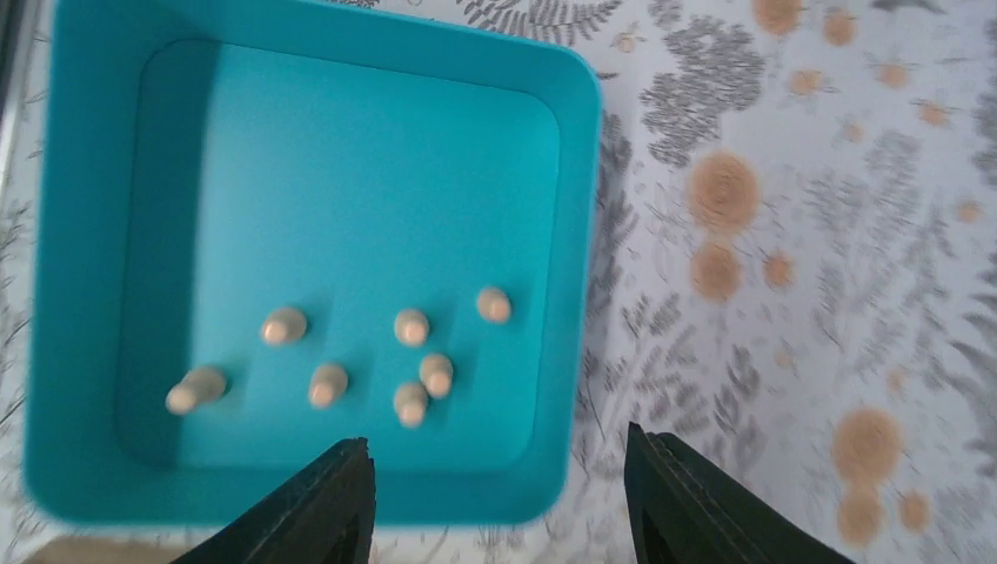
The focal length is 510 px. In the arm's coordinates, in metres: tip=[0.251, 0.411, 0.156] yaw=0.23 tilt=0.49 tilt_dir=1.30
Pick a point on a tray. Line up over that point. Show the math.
Tray: at (353, 176)
Spot straight below the gripper: (441, 357)
Offset right in the image ≈ -0.037 m
Offset up in the image ≈ 0.083 m
Image right, in the arm's axes = (cos(yaw), sin(yaw)) = (cos(0.23), sin(0.23)) = (0.974, 0.228)
Image up, in the arm's axes = (-sin(yaw), cos(yaw)) = (-0.228, 0.974)
Move = offset right * image right + offset up * image up = -0.037 * (0.974, 0.228) + 0.083 * (-0.228, 0.974) = (-0.055, 0.072) m
Goal = tip + move = (0.251, 0.411) + (-0.055, 0.072) = (0.196, 0.483) m
Length of the move = sqrt((-0.055)^2 + 0.072^2) = 0.091 m
Already lined up (within 0.02 m)? 0.091 >= 0.02, so no
